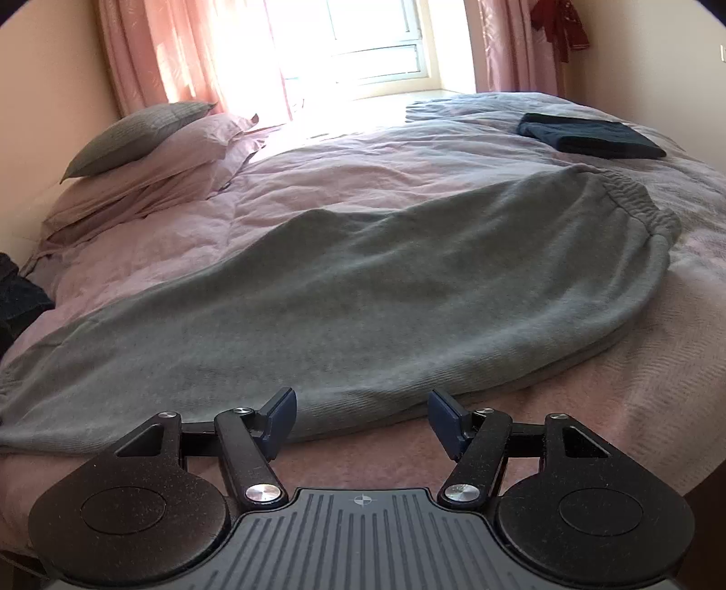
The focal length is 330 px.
So is pixel <542, 339> further from the camera than 400 mm, would you say? Reply YES or NO. NO
At which pixel can you see the gathered waistband, and how far away, in mm? <635, 199>, 230 mm
Estimate the camera's range to the folded dark garment. ~519 mm
Now find how far pixel <117, 460> is from pixel <304, 441>. ~130 mm
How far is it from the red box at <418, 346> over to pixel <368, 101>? Red box not found
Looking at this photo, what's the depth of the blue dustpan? No blue dustpan visible
